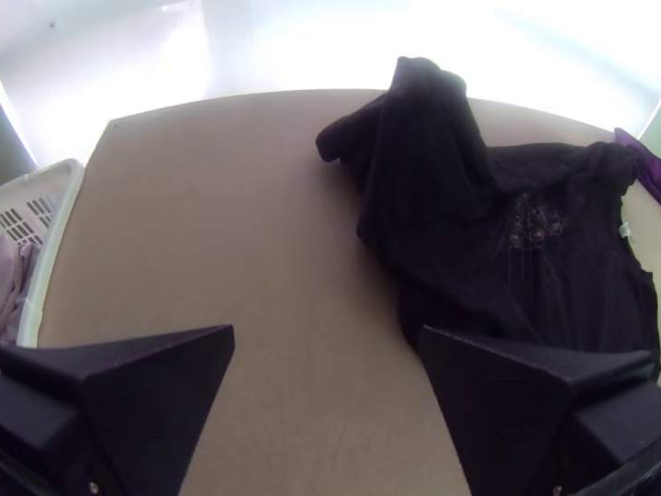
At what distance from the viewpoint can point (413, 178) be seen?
24.1cm

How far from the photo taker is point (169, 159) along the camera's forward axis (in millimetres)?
340

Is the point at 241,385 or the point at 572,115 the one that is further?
the point at 572,115

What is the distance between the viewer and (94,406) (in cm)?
4.0

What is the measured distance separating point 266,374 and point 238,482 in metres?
0.090

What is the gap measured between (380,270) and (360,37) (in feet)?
1.422

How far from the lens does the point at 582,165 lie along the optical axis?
1.160ft

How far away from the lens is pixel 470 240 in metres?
0.281

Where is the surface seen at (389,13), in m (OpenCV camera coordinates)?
(0.103, -0.403, 0.428)

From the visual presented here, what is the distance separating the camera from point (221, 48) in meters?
0.444

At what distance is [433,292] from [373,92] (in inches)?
12.89

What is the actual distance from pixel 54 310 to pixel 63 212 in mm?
126

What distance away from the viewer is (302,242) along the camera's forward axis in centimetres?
28.7

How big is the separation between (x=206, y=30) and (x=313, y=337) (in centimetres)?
50.7

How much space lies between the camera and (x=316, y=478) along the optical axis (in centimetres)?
18.3

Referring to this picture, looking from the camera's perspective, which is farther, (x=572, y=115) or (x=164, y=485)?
(x=572, y=115)

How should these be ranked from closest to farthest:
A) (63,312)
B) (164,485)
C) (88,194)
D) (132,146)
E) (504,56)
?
(164,485), (63,312), (88,194), (132,146), (504,56)

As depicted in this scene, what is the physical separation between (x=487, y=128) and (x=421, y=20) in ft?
0.770

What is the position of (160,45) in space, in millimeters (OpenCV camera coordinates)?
(-293, -355, 408)

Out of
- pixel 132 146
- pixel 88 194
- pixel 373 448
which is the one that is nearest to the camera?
pixel 373 448

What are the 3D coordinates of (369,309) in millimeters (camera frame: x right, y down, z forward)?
(32, 50, 256)

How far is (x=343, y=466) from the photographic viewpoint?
188 millimetres

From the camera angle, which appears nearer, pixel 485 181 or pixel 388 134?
pixel 388 134
